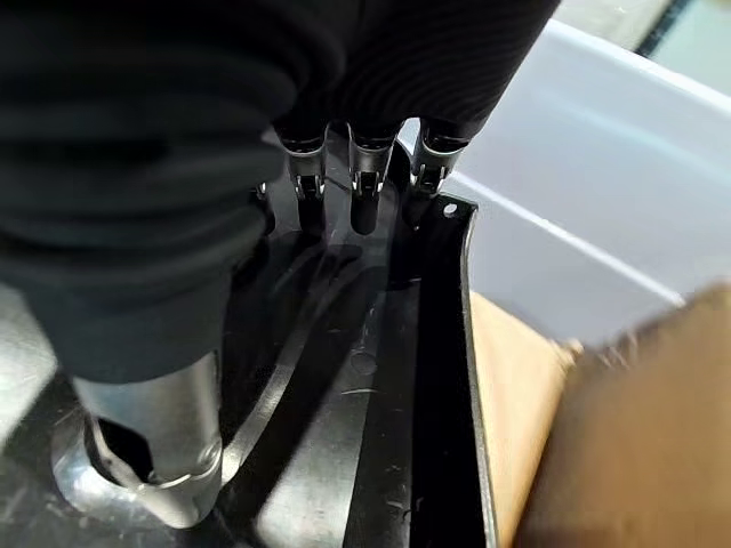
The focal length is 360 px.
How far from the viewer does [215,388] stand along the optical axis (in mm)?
70

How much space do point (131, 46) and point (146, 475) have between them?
70 mm

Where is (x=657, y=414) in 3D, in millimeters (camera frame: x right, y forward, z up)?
(97, 114, -39)

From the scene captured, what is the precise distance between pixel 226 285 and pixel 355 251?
11.5 centimetres

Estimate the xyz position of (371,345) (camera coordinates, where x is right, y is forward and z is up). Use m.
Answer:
(0.009, 0.144, -0.021)

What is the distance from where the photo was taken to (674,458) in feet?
0.331

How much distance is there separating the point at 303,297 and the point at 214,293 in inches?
3.61

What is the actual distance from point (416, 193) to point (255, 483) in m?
0.124

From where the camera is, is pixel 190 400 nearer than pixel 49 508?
Yes

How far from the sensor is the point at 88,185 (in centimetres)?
4.2

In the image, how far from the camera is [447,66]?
73 mm

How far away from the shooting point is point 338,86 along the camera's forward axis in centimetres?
7.6

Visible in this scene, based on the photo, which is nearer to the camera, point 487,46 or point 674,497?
point 487,46

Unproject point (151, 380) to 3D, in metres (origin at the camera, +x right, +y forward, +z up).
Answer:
(-0.031, 0.057, -0.014)

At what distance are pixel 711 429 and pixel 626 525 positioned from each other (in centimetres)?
3.6

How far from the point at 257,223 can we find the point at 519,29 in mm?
59

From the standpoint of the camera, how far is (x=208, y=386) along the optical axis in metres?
0.066

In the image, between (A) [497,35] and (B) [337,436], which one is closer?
(A) [497,35]

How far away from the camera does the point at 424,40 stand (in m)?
0.066

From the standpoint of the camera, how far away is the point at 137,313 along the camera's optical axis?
0.050 meters

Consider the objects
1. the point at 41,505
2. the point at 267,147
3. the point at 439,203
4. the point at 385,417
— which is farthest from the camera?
the point at 439,203

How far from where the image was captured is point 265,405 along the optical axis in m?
0.118

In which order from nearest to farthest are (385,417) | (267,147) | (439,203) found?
(267,147) → (385,417) → (439,203)
